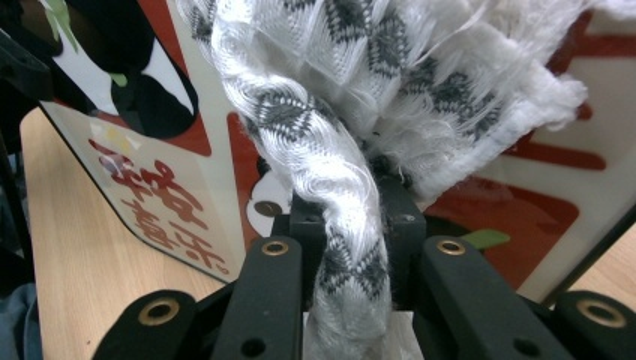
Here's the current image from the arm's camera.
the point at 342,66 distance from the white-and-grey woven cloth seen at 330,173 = 1.0 inches
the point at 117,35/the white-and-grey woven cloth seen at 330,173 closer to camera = The white-and-grey woven cloth seen at 330,173
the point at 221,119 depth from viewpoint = 5.5 inches
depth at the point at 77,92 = 7.1 inches
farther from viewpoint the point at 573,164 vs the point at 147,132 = The point at 147,132
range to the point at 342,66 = 3.0 inches
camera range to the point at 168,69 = 5.3 inches
